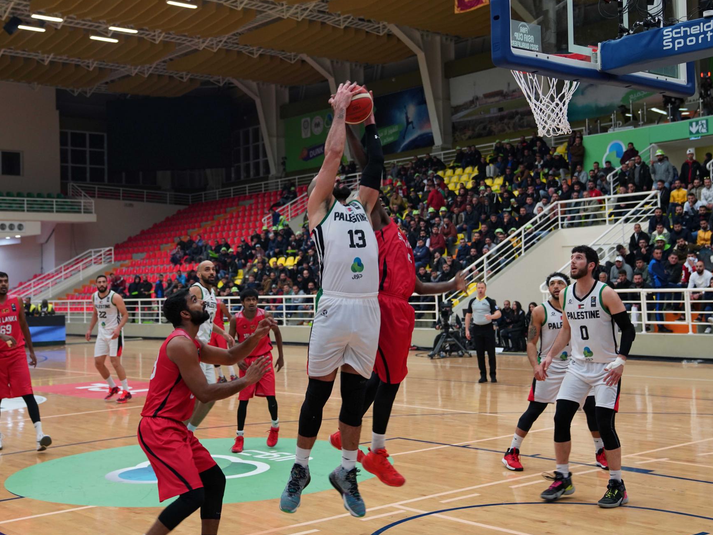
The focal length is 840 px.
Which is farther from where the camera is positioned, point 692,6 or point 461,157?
point 461,157

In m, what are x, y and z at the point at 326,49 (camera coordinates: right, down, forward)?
(-1.05, -7.68, 29.64)

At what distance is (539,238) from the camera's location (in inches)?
815

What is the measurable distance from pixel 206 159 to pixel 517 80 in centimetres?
2819

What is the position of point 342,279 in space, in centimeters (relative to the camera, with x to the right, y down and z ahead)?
(-9, 7, 502)

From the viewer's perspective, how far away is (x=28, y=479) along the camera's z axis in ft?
25.3

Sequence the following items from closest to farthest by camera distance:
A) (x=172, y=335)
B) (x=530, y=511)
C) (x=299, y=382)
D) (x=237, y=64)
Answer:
(x=172, y=335)
(x=530, y=511)
(x=299, y=382)
(x=237, y=64)

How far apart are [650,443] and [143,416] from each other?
5736 mm

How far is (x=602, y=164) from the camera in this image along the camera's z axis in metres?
21.6

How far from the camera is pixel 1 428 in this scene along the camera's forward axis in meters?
10.9

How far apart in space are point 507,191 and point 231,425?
13845mm

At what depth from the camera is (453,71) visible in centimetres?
3035

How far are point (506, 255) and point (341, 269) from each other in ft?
53.9

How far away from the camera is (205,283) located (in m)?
9.17

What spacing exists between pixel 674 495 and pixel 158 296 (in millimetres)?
24838

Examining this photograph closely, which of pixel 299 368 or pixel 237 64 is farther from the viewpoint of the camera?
pixel 237 64

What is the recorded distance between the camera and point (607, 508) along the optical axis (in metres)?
6.16

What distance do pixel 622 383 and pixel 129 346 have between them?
644 inches

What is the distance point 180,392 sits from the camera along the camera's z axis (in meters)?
4.82

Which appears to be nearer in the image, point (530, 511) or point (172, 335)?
point (172, 335)

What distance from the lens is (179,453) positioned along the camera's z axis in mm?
4703

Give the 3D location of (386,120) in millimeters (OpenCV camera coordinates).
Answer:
(1180, -5734, 32880)

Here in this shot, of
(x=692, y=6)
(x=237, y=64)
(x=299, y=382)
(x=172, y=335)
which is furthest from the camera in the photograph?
(x=237, y=64)
